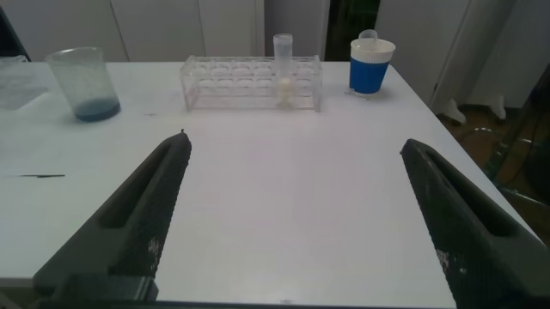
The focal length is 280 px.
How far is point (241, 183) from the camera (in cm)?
35.5
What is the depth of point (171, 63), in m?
0.681
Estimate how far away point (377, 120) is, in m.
0.468
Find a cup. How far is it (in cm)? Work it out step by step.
Pixel: (373, 50)
Edges: (350, 56), (386, 69)
Apparent size = sqrt((386 - 350)^2 + (69 - 56)^2) = 38 px
Real size: about 6.8 cm
Depth = focal length * real size / apparent size = 280 * 6.8 / 38 = 50.1 cm
